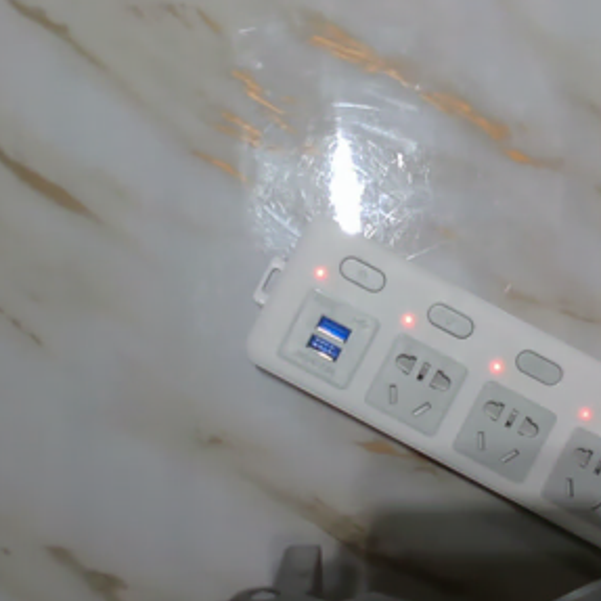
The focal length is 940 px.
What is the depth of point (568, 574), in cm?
42.9
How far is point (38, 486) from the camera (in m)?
0.430
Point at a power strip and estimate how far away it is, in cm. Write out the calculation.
Location: (373, 336)
Opposite edges: (457, 470), (532, 327)
Apparent size = sqrt((532 - 457)^2 + (470 - 327)^2) = 161 px
True size: about 6.8 cm
Distance = focal length * true size / apparent size = 940 * 6.8 / 161 = 39.7 cm
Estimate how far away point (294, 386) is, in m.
0.427
